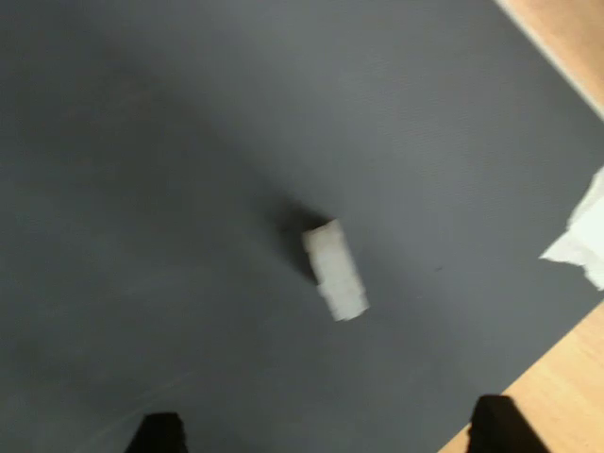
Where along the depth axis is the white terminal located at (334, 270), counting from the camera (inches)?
About 7.1 in.

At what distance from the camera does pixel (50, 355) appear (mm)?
About 204 mm.

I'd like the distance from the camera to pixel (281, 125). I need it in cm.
About 18.6 cm.

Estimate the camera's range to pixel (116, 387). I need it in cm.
About 21.1 cm.

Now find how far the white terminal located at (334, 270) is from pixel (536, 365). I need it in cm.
About 10.1 cm.

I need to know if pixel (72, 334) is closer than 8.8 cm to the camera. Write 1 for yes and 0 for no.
0

